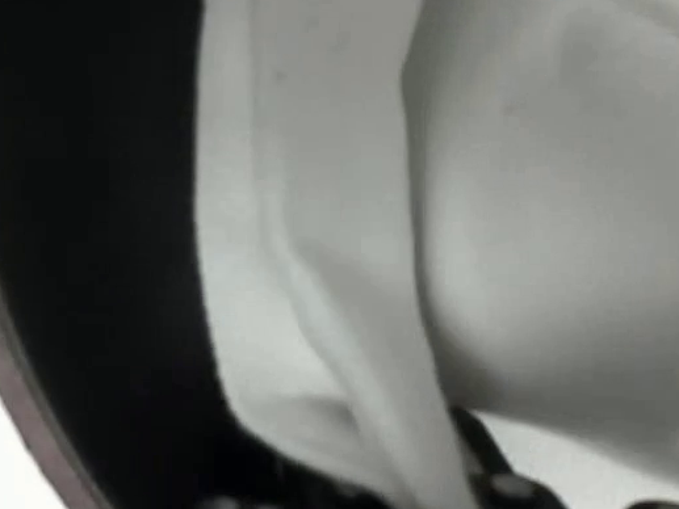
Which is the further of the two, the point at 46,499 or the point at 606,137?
the point at 46,499

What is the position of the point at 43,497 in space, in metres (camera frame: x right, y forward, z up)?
(-0.071, 0.223, -0.059)

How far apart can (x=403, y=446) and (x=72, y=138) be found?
2.72 inches

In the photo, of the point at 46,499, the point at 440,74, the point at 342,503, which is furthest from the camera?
the point at 46,499

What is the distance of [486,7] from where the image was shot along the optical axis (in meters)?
0.151

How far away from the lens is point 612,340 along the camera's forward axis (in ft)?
0.507

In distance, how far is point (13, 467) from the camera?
21.8 centimetres

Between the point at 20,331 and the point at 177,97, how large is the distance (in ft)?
0.162

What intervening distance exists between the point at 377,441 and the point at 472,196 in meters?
0.045

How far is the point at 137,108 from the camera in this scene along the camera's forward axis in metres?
0.158

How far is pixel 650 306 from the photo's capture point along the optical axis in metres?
0.155

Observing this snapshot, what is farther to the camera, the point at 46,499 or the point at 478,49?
the point at 46,499

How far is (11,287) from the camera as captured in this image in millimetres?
139

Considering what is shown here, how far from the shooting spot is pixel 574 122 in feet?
0.510

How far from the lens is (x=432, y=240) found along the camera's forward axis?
149 millimetres

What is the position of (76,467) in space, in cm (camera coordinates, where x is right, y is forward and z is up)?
(-4.2, 14.9, -3.4)

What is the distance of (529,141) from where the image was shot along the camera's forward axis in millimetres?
154

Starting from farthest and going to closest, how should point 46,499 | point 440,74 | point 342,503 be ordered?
point 46,499, point 440,74, point 342,503

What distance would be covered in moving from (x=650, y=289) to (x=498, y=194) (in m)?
0.027

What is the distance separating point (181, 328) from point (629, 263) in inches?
2.93

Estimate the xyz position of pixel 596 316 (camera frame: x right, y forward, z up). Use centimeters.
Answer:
(3.8, 15.4, -1.0)

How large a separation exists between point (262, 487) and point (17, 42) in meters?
0.088
